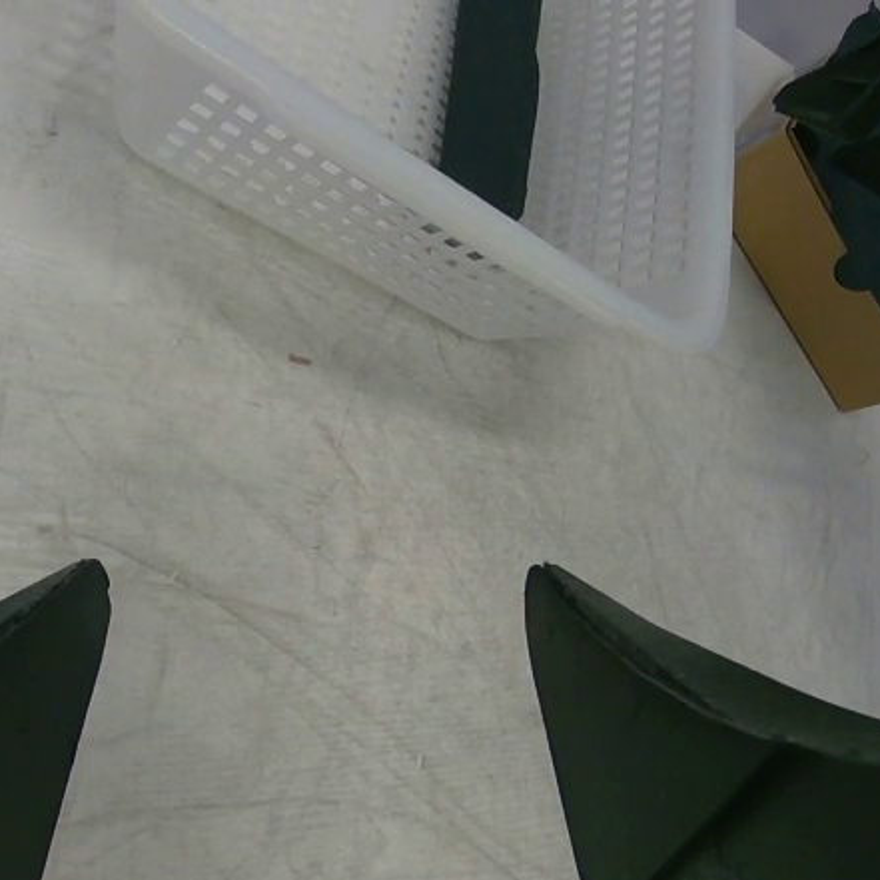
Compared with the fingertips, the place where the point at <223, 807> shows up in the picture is lower.
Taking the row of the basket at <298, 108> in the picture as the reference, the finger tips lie below it.
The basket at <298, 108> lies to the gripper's left.
